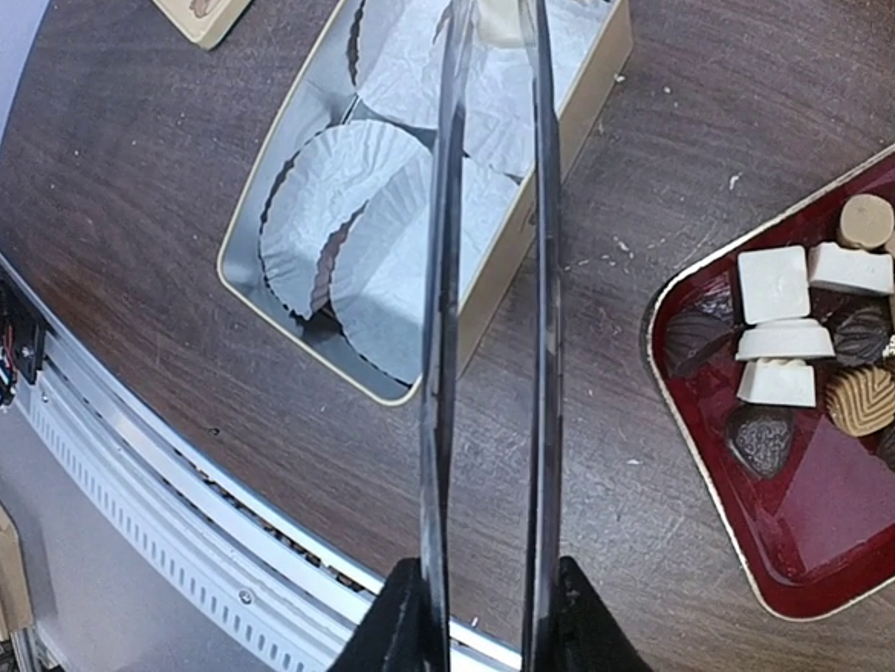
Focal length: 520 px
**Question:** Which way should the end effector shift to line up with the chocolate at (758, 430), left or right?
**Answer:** I'd say right.

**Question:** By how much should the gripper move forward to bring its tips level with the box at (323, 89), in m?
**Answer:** Looks like 0.184 m.

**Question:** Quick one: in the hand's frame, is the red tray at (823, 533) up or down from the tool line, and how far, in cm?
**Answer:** The up/down move of the end effector in its own frame that lines it up with the red tray at (823, 533) is 8.0 cm down.

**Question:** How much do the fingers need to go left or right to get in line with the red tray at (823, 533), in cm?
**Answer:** It's 15.2 cm to the right.

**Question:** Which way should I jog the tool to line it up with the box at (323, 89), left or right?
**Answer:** The box at (323, 89)? left.

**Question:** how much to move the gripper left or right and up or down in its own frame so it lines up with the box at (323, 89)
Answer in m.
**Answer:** Aligning the claw with the box at (323, 89) in the gripper's own frame takes 0.076 m to the left and 0.088 m up.

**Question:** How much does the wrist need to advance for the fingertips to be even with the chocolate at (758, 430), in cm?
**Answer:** Still 7.9 cm.

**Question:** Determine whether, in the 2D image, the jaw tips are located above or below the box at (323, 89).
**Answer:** The jaw tips appear below the box at (323, 89) in the 2D image.

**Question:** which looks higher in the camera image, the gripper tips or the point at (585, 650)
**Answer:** The gripper tips are higher in the camera image.

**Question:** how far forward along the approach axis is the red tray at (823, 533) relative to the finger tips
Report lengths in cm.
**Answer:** Around 6.1 cm forward.

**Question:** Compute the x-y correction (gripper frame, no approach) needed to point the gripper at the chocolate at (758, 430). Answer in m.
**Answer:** Move 0.106 m to the right and 0.030 m down.

